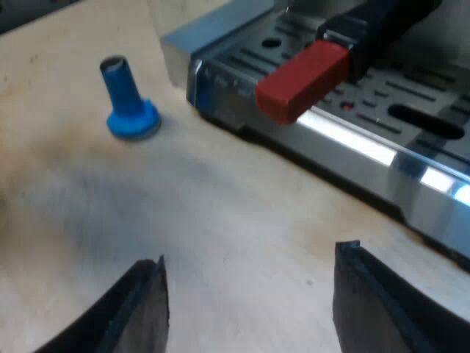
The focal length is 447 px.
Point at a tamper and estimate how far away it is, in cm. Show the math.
Position in the image: (126, 99)
Opposite edges: (100, 65), (144, 138)
Size in pixels = √((144 - 100)² + (138 - 65)²) = 85 px
Physical size ≈ 7.4 cm
Depth = focal length × physical size / size in pixels = 447 × 7.4 / 85 = 38.9 cm
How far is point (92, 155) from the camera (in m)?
0.42
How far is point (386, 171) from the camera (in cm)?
30.6
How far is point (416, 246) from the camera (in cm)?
31.7
